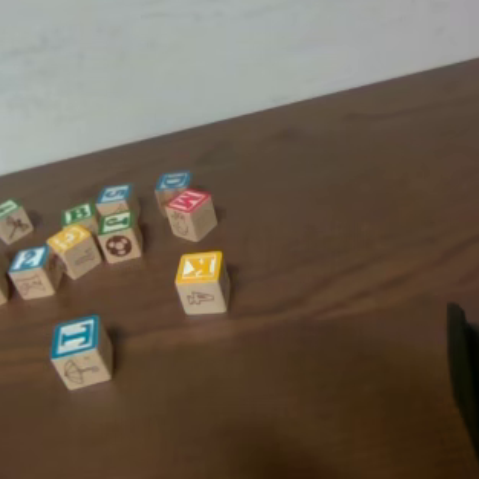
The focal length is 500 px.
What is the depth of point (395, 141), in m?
0.477
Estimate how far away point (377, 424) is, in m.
0.249
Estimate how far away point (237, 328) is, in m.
0.327
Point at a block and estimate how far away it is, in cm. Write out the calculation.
Position in the image: (83, 357)
Endpoints: (72, 320), (90, 385)
Span in pixels = sqrt((90 - 72)**2 + (385 - 320)**2) = 67 px
True span ~ 4.2 cm
Depth = focal length * true span / span in pixels = 500 * 4.2 / 67 = 31.3 cm
